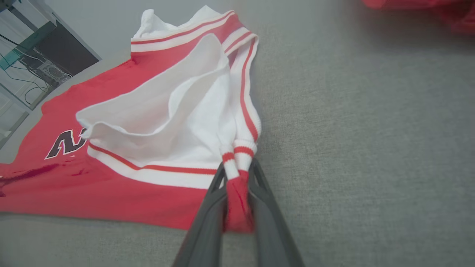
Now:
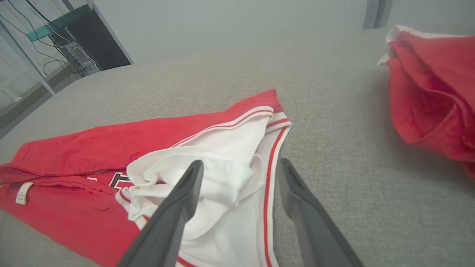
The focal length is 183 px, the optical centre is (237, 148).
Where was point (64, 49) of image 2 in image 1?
[38, 71]
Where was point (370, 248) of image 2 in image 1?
[363, 129]
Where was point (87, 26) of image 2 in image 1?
[55, 43]
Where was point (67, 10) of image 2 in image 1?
[31, 31]
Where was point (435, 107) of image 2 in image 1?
out of view
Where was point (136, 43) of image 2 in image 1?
[105, 44]
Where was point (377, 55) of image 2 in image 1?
out of view
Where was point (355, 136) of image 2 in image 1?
[329, 36]
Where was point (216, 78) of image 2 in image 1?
hidden
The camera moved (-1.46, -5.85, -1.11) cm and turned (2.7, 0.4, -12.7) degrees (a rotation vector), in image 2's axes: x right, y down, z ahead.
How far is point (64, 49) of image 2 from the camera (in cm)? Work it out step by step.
Match in image 1: (38, 71)
Lens distortion: too large to triangulate
Depth by eye ≈ 108.8 cm
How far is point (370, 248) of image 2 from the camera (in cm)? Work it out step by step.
Match in image 1: (363, 129)
Lens distortion: small
Corrected for the turn = (363, 129) rotated by (-2.7, -0.4, 12.7) degrees = (361, 166)
Disparity in y = 166 - 248 = -82 px
Pixels from centre = 166 - 148 = 18 px
Depth = (focal length × move down - pixels from centre × move ahead) / disparity = (183 × (-5.85) - 18 × (-1.11)) / (-82) = (-1070.55 - (-19.98)) / (-82) = -1050.57 / (-82) = 12.8 cm
